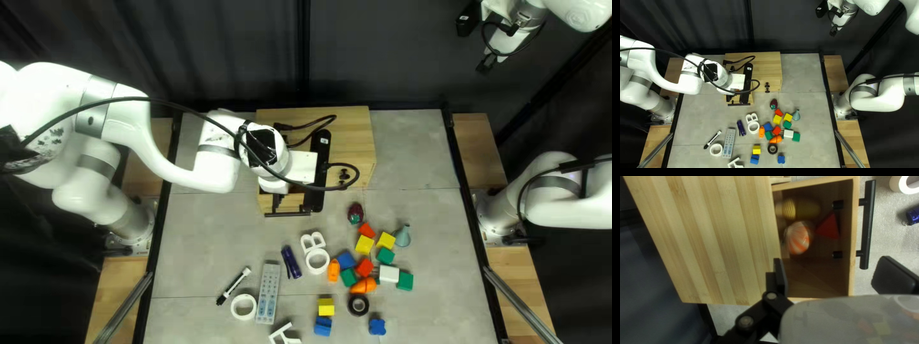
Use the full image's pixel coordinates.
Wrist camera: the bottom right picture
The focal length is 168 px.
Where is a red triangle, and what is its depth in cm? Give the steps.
Position in the image: (828, 227)
Edges: (826, 237), (833, 212)
Size in pixels = √((833 - 826)² + (237 - 212)²) = 26 px
Actual size ≈ 4.4 cm
Depth = focal length × actual size / size in pixels = 168 × 4.4 / 26 = 28.4 cm
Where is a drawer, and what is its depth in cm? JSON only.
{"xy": [853, 238], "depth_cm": 19.0}
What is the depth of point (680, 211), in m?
0.220
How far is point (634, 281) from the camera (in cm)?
42.2
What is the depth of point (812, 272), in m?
0.297
